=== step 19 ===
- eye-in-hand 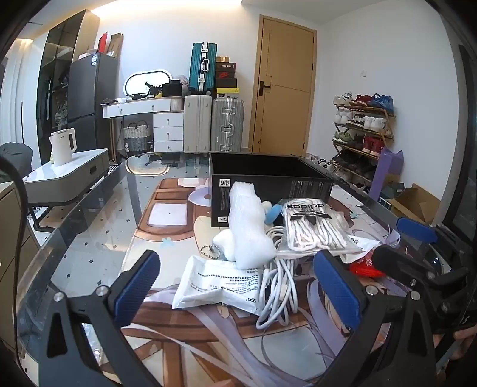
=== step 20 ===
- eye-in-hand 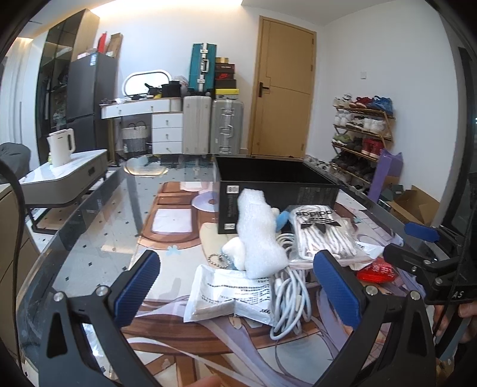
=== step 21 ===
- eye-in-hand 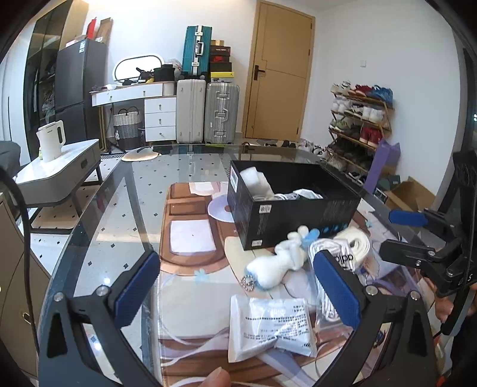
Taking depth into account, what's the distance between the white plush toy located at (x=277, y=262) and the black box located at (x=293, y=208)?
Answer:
63 mm
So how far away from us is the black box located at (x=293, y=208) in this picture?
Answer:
204 mm
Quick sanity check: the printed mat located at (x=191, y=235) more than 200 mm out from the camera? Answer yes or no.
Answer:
yes
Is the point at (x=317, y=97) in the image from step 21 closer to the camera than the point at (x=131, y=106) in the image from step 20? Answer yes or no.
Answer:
no
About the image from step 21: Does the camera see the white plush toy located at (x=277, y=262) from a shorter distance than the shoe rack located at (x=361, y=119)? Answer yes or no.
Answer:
yes
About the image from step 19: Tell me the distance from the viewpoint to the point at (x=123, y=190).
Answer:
336 mm
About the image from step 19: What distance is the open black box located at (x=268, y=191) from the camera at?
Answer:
233 mm
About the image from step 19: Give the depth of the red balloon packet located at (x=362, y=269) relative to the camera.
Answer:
160 mm
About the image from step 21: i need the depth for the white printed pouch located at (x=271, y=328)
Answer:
135 mm
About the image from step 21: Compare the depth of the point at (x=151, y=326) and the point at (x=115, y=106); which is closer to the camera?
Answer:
the point at (x=151, y=326)
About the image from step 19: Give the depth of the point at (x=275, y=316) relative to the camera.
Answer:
103 mm
